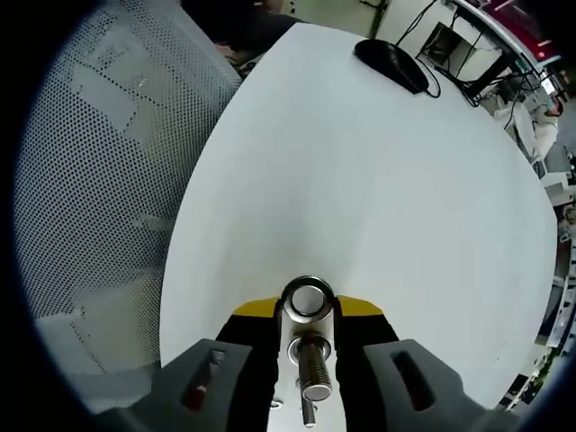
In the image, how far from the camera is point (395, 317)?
0.150 metres

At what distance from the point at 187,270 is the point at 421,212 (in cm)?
23.4

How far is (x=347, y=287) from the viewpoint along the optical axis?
6.01 inches

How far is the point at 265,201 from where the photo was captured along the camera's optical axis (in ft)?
0.524

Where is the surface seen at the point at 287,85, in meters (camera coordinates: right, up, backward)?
(-0.013, 0.146, -0.178)

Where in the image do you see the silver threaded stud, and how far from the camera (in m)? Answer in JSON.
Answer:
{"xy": [310, 364], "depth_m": 0.096}

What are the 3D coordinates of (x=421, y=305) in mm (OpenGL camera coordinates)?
(127, -94, -152)

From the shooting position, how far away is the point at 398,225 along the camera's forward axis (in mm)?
162

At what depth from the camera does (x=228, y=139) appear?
0.545 feet

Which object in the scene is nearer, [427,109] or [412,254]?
[412,254]

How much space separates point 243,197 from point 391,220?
136 millimetres

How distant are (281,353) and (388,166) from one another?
205 mm

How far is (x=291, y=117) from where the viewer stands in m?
0.172

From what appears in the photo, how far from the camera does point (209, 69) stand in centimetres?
14.0

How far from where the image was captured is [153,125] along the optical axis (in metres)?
0.123

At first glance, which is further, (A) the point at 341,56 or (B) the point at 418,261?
(A) the point at 341,56

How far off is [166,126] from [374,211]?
216 mm
